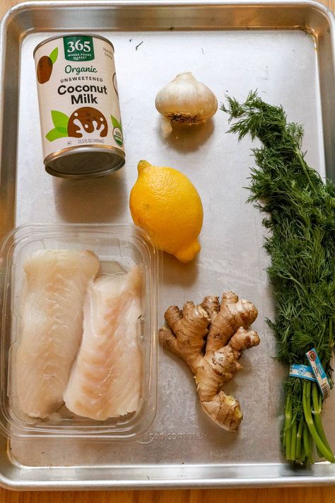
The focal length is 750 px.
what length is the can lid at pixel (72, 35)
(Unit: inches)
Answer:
2.5 in.
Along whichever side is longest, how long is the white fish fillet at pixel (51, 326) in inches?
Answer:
5.9 in.
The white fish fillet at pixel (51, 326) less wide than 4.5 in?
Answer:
Yes.
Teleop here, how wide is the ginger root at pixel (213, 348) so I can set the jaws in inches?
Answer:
3.3 in.
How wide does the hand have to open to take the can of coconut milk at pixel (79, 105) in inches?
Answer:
2.7 in.
